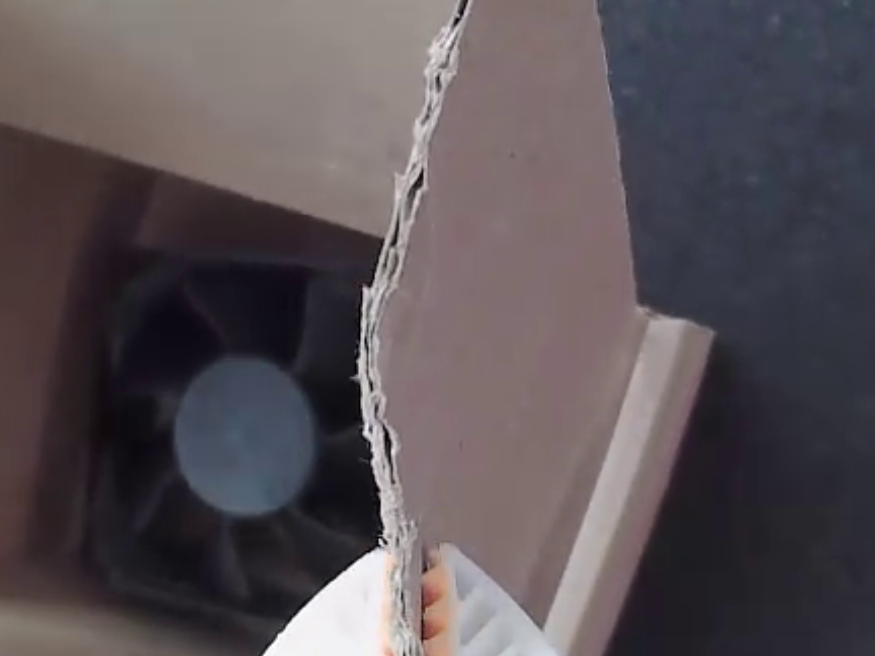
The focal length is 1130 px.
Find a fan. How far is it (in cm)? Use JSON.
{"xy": [233, 436], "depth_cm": 30.6}
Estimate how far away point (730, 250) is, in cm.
26.9
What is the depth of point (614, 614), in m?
0.272
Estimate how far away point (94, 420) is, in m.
0.324
